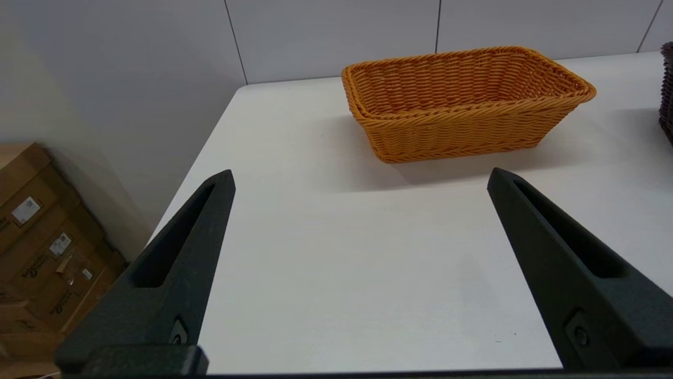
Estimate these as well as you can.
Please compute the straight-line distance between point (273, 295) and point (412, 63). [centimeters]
40.1 cm
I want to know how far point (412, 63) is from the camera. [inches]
20.7 in
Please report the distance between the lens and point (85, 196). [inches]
37.0 in
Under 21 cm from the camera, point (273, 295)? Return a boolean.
false
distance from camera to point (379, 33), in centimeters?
64.3 cm
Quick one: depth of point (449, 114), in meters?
0.384 m
